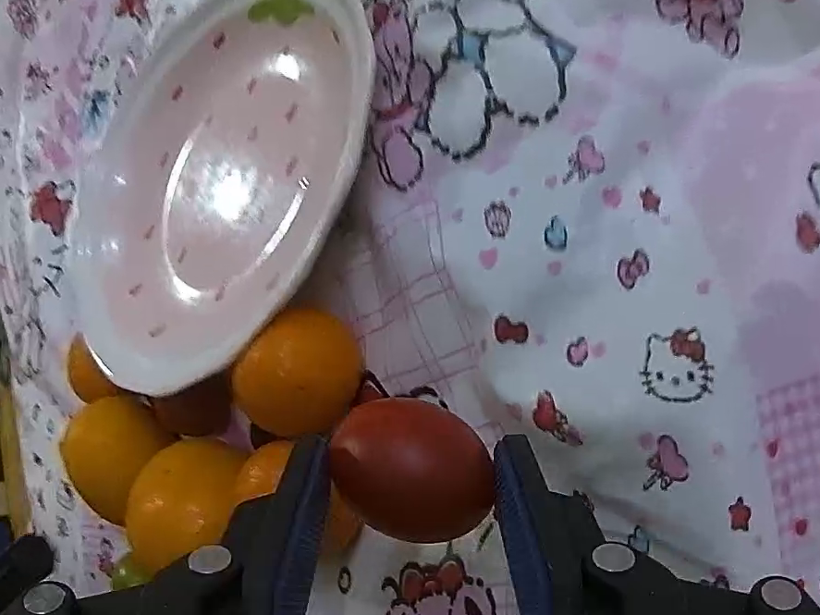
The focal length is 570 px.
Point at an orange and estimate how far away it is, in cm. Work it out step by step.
Pixel: (298, 375)
Edges: (260, 427), (339, 321)
Span in the image = √((339 − 260)² + (427 − 321)²) = 132 px
True span ≈ 4.3 cm
Depth = focal length × true span ÷ span in the image = 570 × 4.3 ÷ 132 = 18.6 cm
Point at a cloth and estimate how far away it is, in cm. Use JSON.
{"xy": [776, 208], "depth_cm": 11.3}
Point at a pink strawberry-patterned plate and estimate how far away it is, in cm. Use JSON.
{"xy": [215, 183], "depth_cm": 25.2}
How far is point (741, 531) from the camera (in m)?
0.102
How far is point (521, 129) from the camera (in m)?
0.156
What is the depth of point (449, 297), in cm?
16.2
